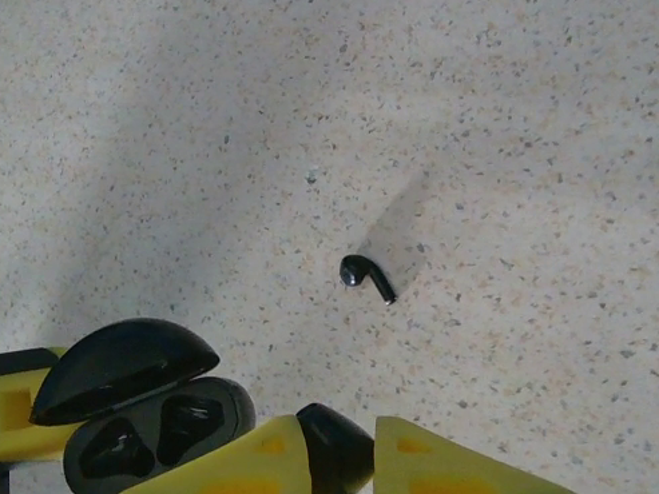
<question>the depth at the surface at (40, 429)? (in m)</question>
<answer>0.136 m from the camera.</answer>
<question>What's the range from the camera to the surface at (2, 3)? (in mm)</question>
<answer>It's roughly 433 mm from the lens.</answer>
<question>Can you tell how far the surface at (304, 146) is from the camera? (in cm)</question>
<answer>I'd say 28.7 cm.</answer>
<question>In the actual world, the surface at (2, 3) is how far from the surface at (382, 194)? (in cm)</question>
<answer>38.5 cm</answer>
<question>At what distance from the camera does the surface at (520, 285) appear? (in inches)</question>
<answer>Its depth is about 9.0 in.</answer>
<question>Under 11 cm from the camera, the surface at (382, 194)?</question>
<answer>No</answer>
